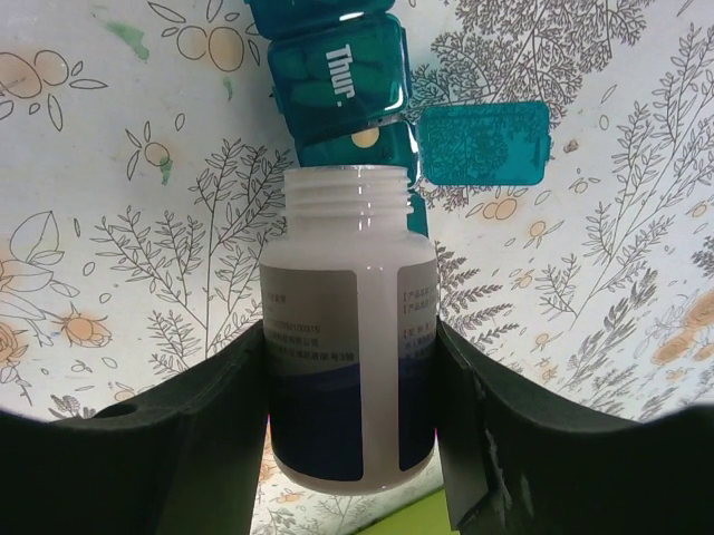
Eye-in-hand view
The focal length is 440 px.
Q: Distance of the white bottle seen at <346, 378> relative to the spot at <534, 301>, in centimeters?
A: About 16.9 cm
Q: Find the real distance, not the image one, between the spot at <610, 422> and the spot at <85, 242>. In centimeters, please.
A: About 17.5 cm
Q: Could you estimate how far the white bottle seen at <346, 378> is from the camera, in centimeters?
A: About 10.9 cm
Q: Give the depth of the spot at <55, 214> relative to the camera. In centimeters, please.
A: About 15.4 cm
